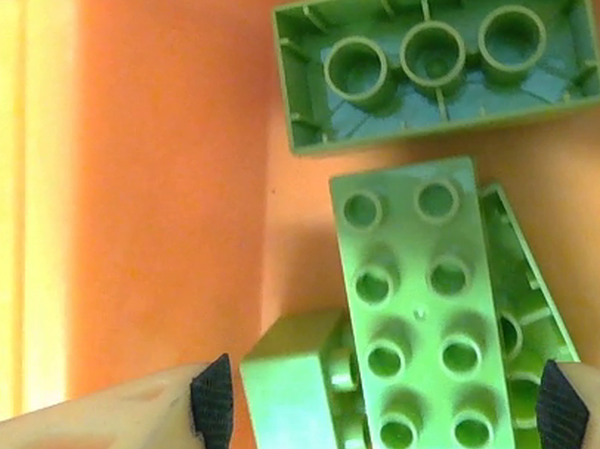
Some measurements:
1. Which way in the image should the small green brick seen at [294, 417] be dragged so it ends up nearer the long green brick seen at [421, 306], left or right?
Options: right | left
right
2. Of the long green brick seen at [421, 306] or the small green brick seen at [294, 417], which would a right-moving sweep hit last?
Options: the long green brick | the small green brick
the long green brick
